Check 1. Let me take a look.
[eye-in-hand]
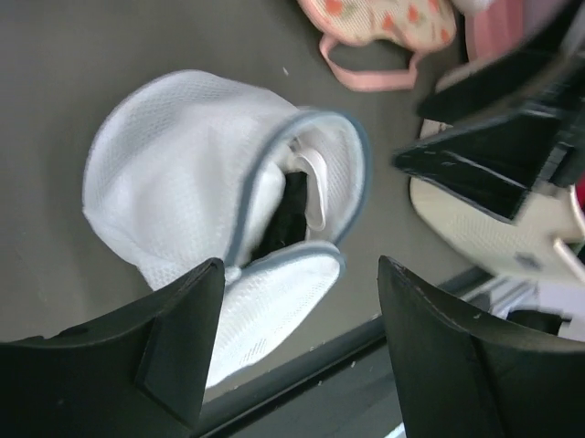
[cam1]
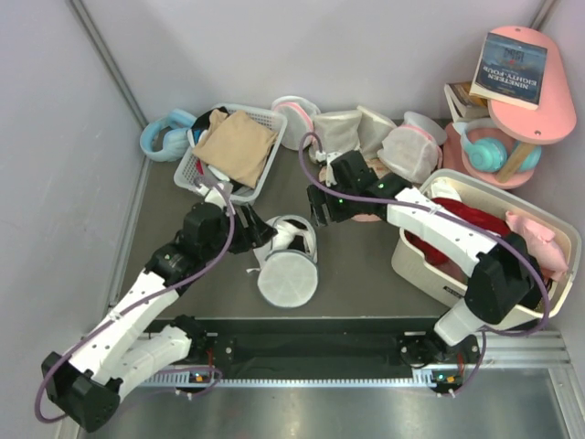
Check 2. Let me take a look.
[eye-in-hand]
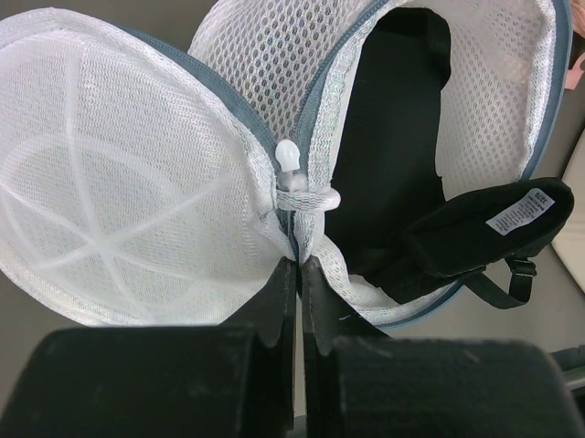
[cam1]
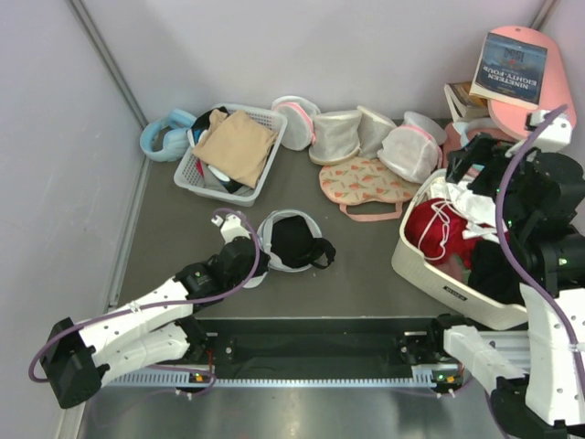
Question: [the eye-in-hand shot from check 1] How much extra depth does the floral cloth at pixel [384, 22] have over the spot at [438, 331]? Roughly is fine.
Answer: About 31 centimetres

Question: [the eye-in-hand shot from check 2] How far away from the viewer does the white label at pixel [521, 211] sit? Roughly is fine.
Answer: About 19 centimetres

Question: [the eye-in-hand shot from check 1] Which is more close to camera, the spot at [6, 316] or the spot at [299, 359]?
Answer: The spot at [6, 316]

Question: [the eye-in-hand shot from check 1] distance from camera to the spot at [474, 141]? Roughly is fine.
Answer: About 19 centimetres

